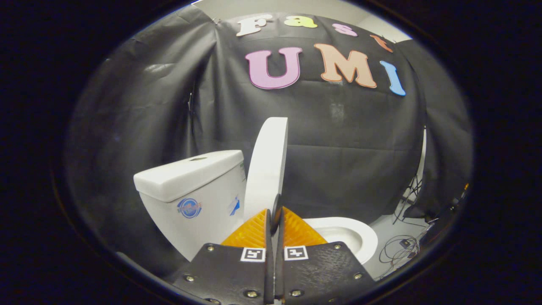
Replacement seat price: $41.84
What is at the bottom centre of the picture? It is a gripper with orange fingers and black-and-white square markers.
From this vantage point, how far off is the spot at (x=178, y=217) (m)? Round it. ~0.15 m
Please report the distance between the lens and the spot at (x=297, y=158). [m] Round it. ~0.69 m
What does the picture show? A fisheye view shows a gripper in front of a white toilet with its lid raised, with colourful letters on a black cloth behind it.
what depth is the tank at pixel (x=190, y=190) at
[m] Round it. ~0.19 m
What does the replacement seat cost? The replacement seat costs $41.84.
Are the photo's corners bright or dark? Dark, almost black.
